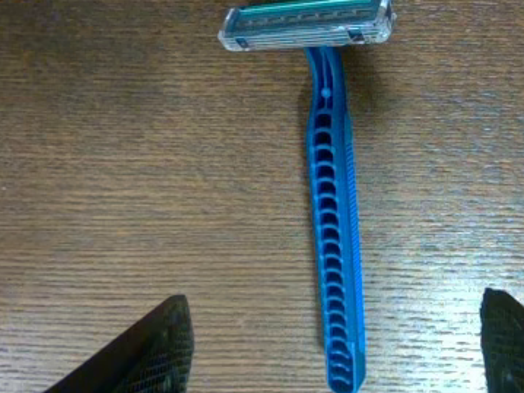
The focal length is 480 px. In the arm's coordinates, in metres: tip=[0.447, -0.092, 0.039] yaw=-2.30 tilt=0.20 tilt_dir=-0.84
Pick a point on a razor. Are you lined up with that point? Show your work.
Razor: at (324, 24)
Where the gripper would land: (319, 241)
Offset right in the image ≈ 0.001 m
Offset up in the image ≈ 0.059 m
Image right, in the arm's axes = (cos(yaw), sin(yaw)) = (cos(-2.30), sin(-2.30)) = (-0.666, -0.746)
Image up, in the arm's axes = (-sin(yaw), cos(yaw)) = (0.746, -0.666)
Move = offset right * image right + offset up * image up = 0.001 * (-0.666, -0.746) + 0.059 * (0.746, -0.666) = (0.043, -0.040) m
Goal = tip + move = (0.447, -0.092) + (0.043, -0.040) = (0.490, -0.132) m
Distance to move = sqrt(0.043^2 + (-0.040)^2) = 0.059 m
Lined up (within 0.02 m)? 0.059 >= 0.02, so no
